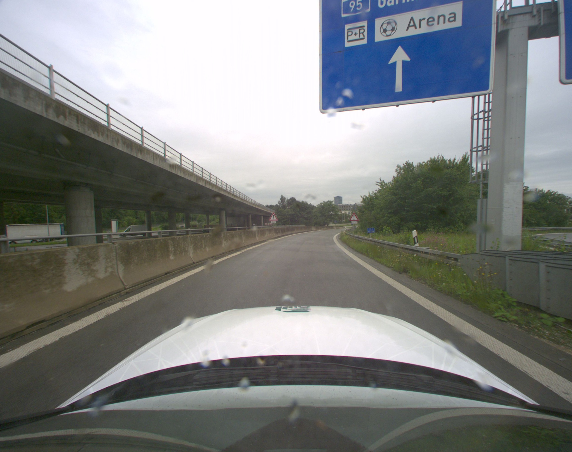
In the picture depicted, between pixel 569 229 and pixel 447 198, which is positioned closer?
pixel 447 198

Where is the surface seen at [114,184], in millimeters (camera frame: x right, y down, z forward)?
(-11590, -2619, 14162)

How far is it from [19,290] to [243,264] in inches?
208

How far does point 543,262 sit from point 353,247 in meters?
10.1

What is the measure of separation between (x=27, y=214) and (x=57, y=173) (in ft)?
240

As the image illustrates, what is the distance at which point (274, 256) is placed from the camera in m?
9.89

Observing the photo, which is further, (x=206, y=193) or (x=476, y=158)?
(x=206, y=193)

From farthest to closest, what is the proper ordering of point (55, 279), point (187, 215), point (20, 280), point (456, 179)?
point (187, 215), point (456, 179), point (55, 279), point (20, 280)

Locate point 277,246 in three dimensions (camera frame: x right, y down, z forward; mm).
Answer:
(-832, 1418, 13868)

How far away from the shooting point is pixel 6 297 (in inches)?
111

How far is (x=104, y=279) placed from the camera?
4.26 m

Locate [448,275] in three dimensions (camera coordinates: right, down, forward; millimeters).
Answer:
(3926, 1247, 5309)

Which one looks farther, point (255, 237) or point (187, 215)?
point (187, 215)

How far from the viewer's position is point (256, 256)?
31.9 ft

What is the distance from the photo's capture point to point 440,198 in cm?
1987

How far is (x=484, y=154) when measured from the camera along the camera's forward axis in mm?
7144

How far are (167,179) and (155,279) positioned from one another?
1484 centimetres

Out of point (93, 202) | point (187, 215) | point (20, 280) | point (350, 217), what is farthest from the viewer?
point (187, 215)

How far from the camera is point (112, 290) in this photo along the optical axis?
4.25 metres

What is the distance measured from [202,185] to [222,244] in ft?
39.9

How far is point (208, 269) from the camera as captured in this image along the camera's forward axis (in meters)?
6.95

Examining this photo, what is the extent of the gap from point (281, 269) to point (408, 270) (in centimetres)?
399

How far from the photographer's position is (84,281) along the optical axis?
12.7 feet
